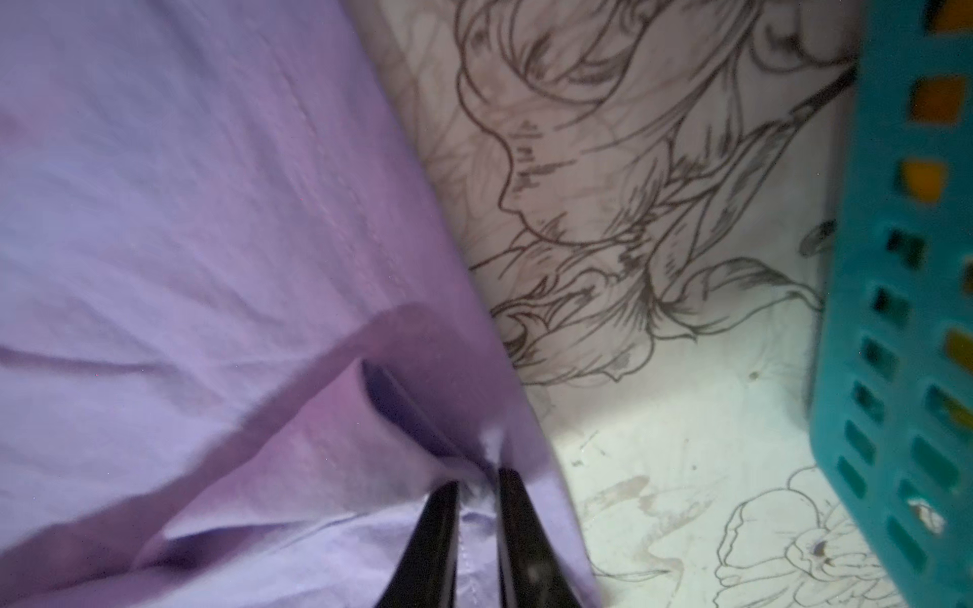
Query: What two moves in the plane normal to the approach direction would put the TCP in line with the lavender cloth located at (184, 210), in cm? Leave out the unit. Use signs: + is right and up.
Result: [-6, 7]
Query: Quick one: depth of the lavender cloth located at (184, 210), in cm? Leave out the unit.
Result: 6
